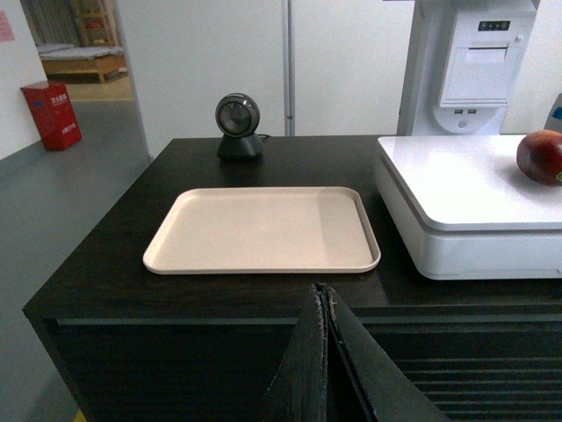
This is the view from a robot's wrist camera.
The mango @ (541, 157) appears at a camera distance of forty-one centimetres.
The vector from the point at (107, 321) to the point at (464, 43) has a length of sixty-five centimetres.
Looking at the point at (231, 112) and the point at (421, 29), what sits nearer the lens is the point at (421, 29).
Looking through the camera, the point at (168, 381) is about forty-four centimetres away.
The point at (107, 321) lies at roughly forty centimetres from the camera.
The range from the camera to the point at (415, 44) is sixty-three centimetres.
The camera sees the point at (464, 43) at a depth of fifty-six centimetres.
